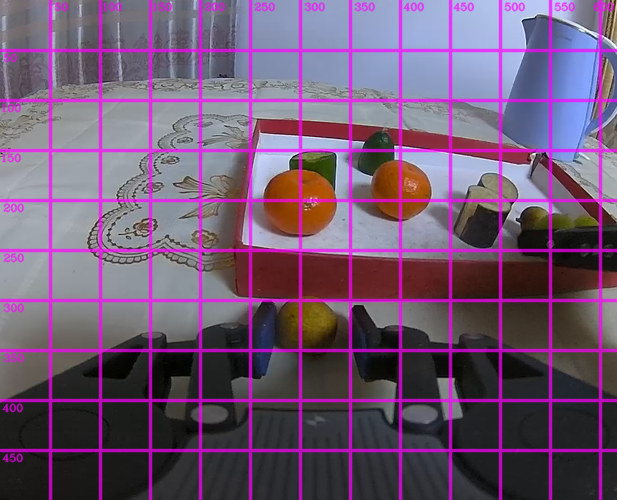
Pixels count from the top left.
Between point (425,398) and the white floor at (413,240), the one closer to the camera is point (425,398).
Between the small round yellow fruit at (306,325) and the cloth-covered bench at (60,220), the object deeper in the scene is the cloth-covered bench.
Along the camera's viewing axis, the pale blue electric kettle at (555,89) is 16.2 inches out.
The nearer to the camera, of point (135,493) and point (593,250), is point (135,493).
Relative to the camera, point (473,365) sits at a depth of 3.0 inches.
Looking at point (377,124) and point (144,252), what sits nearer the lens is point (144,252).
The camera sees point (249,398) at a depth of 5.3 inches.
